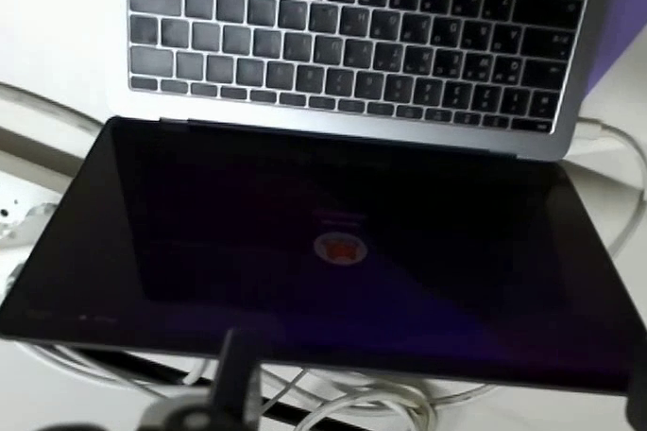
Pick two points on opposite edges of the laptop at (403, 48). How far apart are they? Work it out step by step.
Physical size ≈ 29.8 cm
Endpoints: (117, 48), (595, 48)
Apparent size = 595 − 117 = 478 px
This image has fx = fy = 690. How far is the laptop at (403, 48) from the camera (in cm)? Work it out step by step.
Depth = focal length × physical size / apparent size = 690 × 29.8 / 478 = 43.0 cm
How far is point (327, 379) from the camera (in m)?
0.536
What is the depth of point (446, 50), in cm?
43.4
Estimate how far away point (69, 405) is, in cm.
56.6
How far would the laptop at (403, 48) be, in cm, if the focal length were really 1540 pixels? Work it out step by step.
Depth = focal length × physical size / apparent size = 1540 × 29.8 / 478 = 96.0 cm
